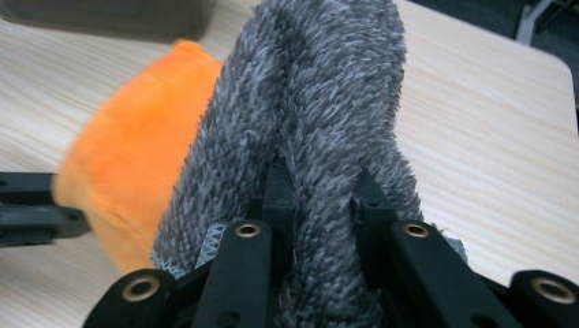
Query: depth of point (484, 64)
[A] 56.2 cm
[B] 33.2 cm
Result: B
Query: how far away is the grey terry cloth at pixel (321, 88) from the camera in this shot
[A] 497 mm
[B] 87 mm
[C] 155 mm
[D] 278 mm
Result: B
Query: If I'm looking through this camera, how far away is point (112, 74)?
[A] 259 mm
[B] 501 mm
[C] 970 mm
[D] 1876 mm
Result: A
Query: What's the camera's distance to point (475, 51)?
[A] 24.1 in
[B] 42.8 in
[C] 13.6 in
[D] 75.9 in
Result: C
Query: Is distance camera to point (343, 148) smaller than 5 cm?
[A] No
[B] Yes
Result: A
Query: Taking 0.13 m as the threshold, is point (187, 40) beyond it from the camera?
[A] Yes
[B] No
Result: A
